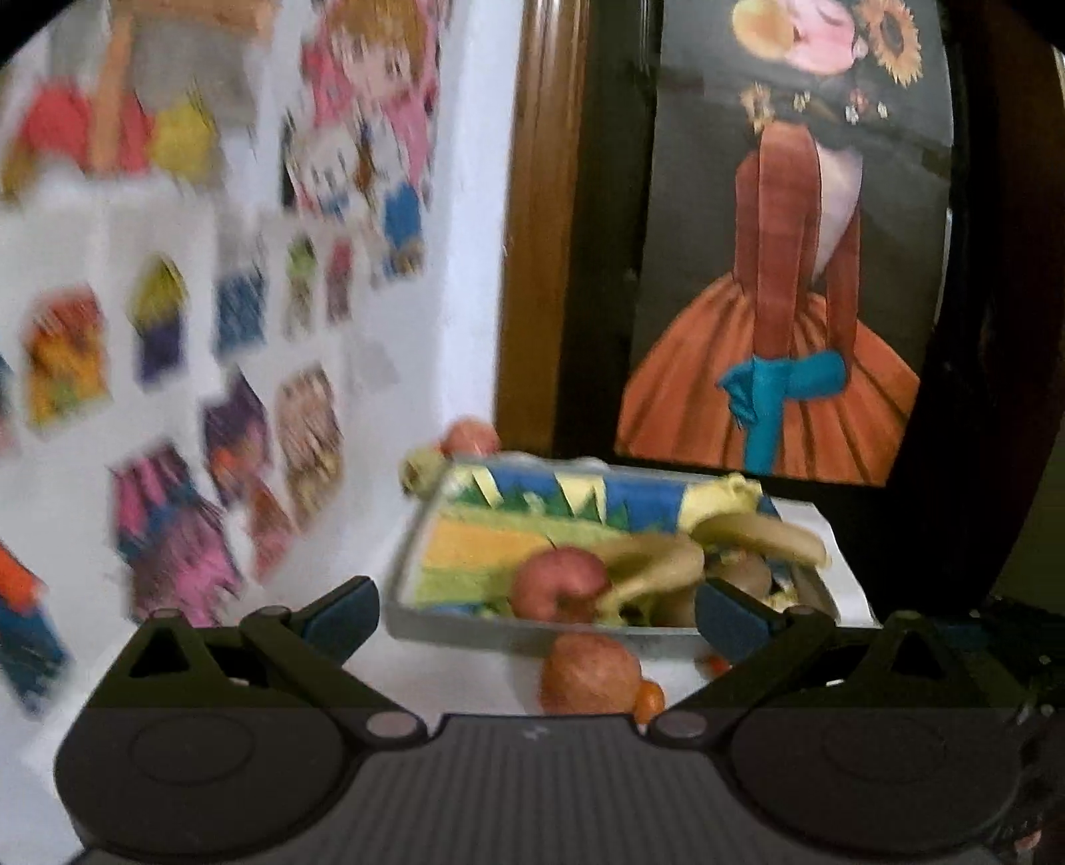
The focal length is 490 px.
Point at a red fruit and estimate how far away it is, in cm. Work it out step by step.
Location: (560, 583)
Endpoints: (558, 621), (560, 547)
Size in the image = √((560 - 558)² + (621 - 547)²) = 74 px
Physical size ≈ 5.2 cm
Depth = focal length · physical size / size in the image = 490 · 5.2 / 74 = 34.4 cm
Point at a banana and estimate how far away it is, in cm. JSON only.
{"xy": [756, 533], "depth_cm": 38.6}
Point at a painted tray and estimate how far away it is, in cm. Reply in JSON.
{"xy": [490, 515], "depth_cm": 50.5}
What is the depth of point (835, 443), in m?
0.82
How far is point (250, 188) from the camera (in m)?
0.20
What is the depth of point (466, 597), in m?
0.39
